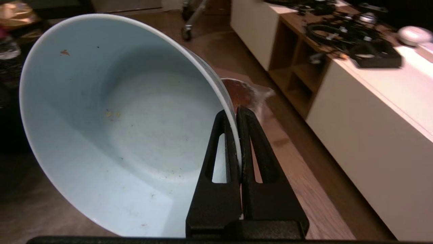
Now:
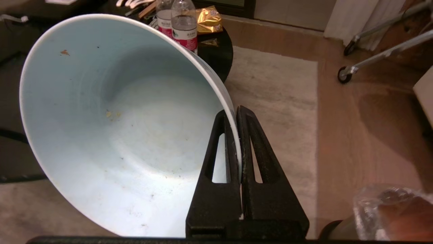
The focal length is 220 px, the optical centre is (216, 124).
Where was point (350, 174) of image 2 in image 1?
hidden
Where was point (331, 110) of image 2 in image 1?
hidden
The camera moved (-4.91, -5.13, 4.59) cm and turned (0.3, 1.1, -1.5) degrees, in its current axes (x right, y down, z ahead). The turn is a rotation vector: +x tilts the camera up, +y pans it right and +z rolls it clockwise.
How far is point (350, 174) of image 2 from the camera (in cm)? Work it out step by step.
Match in image 1: hidden, so can't triangulate
Estimated depth ≈ 91.5 cm
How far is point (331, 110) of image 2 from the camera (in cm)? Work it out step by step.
Match in image 1: hidden, so can't triangulate
Estimated depth ≈ 116.1 cm
